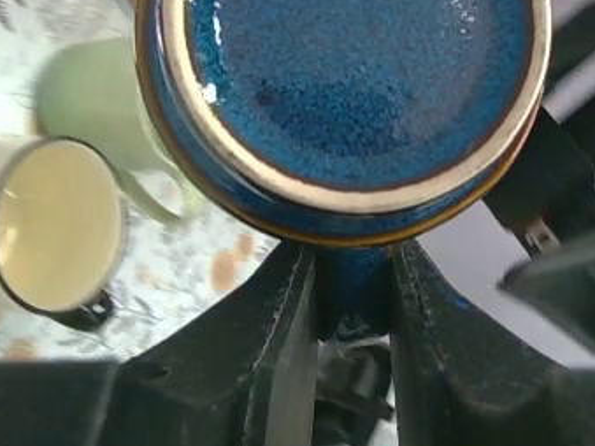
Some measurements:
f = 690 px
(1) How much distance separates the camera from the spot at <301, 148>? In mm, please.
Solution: 89 mm
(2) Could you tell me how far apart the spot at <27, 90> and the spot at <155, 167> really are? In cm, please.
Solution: 9.2 cm
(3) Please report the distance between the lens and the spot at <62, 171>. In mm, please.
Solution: 373 mm
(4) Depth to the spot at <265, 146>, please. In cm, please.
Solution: 8.9 cm
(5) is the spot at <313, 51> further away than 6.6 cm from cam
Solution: yes
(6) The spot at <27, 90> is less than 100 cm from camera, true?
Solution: yes
